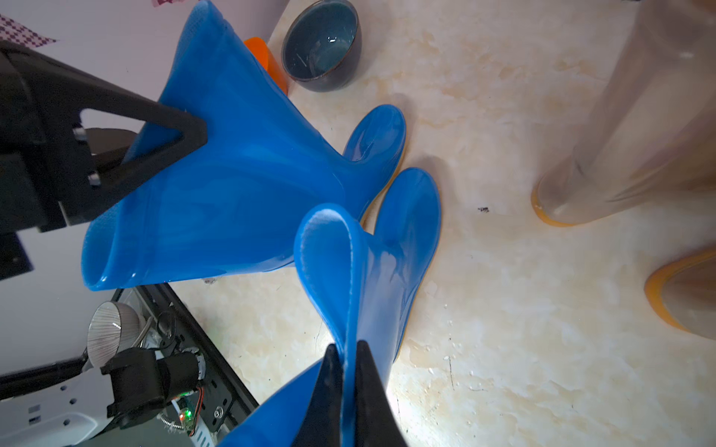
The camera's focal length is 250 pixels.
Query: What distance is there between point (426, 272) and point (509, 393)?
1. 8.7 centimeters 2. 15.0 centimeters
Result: 2
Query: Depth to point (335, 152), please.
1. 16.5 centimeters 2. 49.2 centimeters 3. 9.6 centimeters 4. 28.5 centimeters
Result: 4
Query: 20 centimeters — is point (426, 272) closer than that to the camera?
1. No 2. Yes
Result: 1
